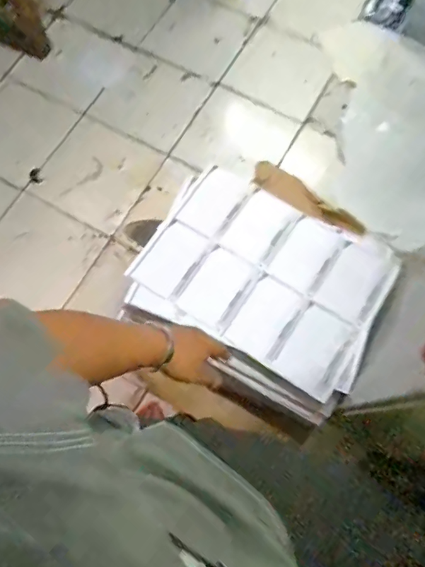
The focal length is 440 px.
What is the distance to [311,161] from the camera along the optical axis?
122.8 cm

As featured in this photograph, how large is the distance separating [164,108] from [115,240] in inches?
16.26

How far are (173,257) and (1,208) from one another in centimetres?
60.2

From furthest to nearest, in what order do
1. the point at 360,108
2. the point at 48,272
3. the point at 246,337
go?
1. the point at 360,108
2. the point at 48,272
3. the point at 246,337

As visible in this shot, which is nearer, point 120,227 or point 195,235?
point 195,235

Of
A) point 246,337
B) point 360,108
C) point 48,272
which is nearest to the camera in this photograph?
point 246,337

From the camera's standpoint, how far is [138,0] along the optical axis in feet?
4.318

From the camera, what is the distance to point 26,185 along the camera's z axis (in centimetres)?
120.2

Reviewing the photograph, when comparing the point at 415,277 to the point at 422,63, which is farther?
the point at 422,63

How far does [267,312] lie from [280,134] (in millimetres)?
633

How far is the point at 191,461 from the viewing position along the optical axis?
1.532 ft

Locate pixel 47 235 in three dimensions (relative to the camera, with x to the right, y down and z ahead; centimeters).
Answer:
(-42.7, -12.5, 115.0)

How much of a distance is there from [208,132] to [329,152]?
342 millimetres

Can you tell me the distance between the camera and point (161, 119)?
1259 mm

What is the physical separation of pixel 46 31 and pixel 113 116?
322 millimetres

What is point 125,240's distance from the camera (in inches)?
45.96

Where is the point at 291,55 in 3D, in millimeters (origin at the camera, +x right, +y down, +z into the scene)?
(228, -655, 1281)

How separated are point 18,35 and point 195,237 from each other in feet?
3.017

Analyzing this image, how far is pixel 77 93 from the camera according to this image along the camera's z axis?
1.254 metres

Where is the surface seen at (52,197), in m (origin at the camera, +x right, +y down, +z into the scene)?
(-0.432, -0.231, 1.201)

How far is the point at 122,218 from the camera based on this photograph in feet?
3.935

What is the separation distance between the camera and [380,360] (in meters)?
0.791

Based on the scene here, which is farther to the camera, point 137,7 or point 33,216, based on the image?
point 137,7
